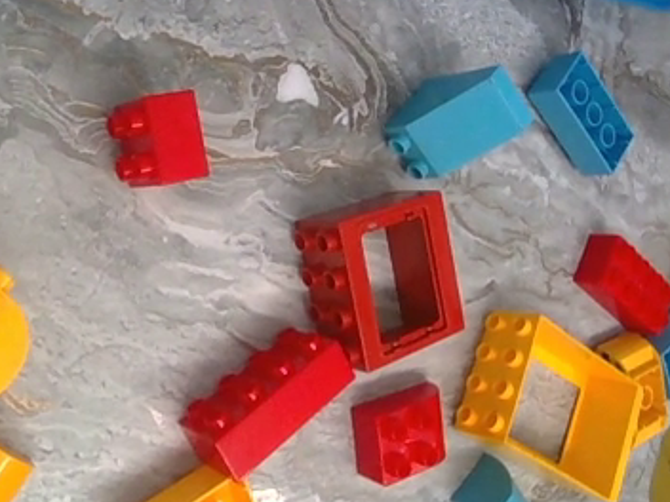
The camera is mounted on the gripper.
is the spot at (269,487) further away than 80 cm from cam no
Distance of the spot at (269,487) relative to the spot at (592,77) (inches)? 10.6
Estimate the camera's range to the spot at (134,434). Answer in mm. 284
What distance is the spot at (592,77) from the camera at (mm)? 406
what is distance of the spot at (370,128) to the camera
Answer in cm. 34.6
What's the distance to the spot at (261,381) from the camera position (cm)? 29.3
